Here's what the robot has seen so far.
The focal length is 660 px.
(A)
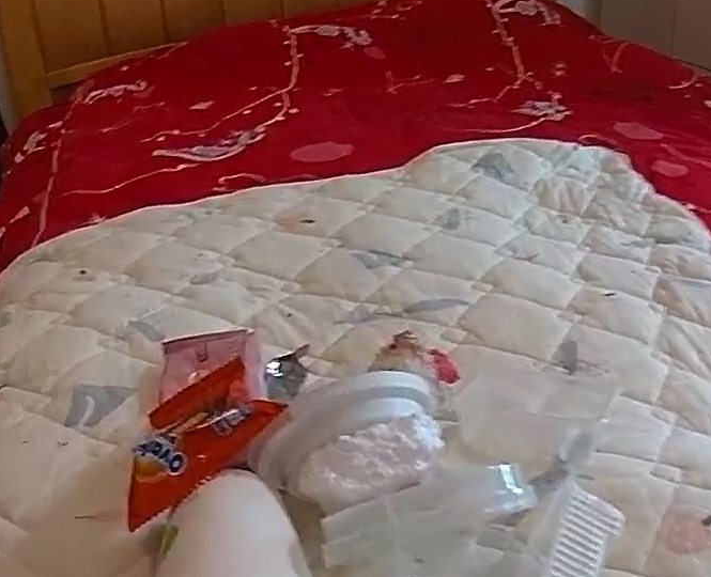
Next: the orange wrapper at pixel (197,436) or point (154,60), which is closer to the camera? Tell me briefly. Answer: Closer: the orange wrapper at pixel (197,436)
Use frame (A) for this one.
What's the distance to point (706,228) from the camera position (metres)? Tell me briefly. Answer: 0.683 m.
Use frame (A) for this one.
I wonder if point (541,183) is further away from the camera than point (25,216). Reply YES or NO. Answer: NO
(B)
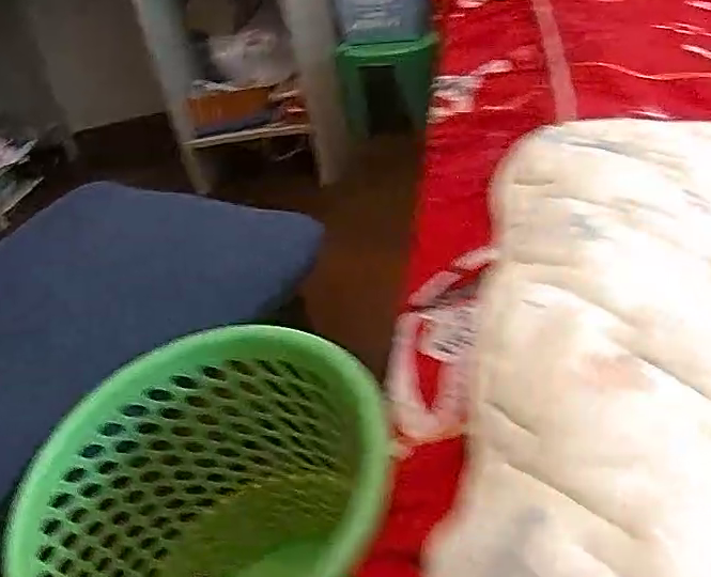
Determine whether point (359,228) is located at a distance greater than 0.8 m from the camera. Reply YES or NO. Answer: YES
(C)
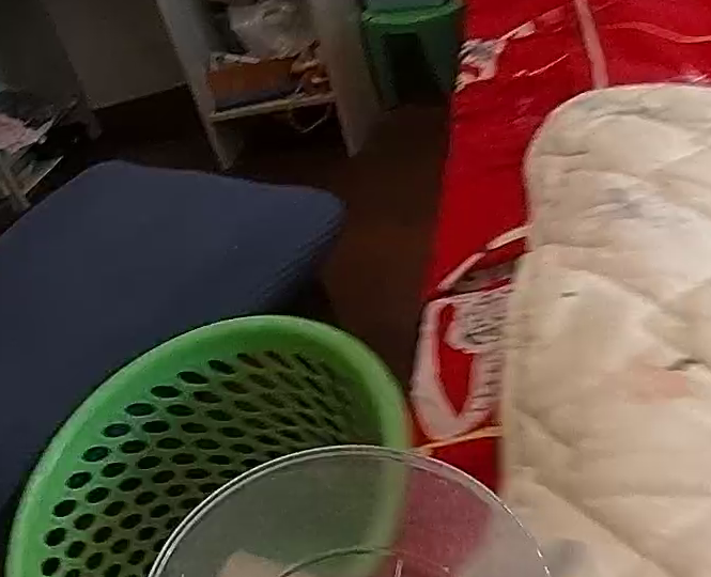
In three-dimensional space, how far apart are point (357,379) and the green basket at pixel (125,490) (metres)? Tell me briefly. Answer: Looks like 0.213 m.
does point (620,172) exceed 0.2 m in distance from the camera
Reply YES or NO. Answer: YES
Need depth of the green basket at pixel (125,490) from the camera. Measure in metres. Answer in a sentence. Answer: It's about 0.456 m away.
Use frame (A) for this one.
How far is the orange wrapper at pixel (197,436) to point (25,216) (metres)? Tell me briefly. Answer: Roughly 0.874 m.
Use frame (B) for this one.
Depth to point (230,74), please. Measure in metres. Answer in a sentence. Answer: It's about 1.598 m away.
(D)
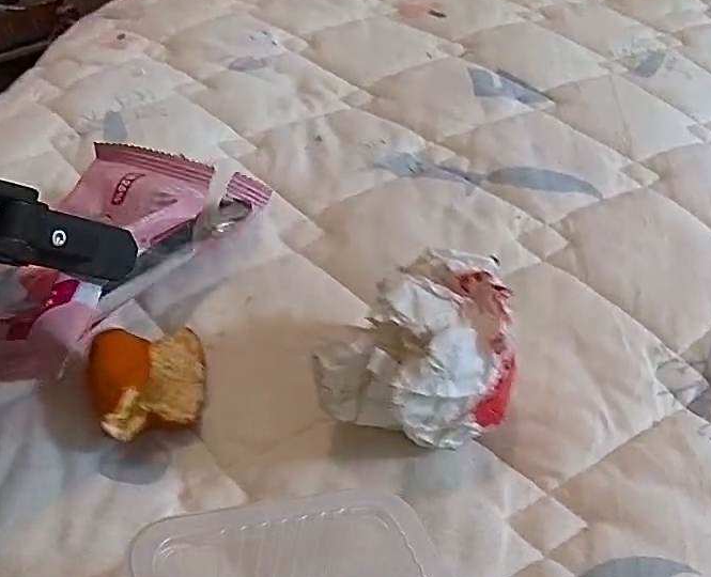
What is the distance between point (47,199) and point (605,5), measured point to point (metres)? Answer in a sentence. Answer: That's roughly 0.402 m.
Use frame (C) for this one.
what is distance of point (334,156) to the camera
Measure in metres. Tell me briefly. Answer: 1.614 m or so.
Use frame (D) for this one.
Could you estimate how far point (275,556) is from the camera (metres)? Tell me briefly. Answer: Close to 0.147 m.
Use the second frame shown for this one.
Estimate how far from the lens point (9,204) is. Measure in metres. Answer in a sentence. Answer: The depth is 1.986 m.
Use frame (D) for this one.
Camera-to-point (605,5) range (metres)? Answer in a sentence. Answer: I'd say 0.443 m.
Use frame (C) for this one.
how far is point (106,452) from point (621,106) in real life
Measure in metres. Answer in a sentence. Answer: I'd say 0.452 m.
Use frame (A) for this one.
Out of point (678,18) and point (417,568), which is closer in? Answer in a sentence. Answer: Point (417,568) is closer to the camera.
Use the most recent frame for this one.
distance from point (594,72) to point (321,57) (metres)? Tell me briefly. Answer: Around 0.164 m, point to point.
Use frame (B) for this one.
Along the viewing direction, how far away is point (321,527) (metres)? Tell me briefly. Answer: About 0.578 m from the camera.
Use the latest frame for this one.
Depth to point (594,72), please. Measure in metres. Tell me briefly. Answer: 0.371 m.
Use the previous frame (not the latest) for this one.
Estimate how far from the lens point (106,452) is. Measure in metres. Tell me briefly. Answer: Looks like 0.442 m.
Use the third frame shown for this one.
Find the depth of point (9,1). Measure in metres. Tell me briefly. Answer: About 1.909 m from the camera.
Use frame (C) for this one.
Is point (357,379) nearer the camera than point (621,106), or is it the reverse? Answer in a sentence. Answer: The nearer one is point (357,379).
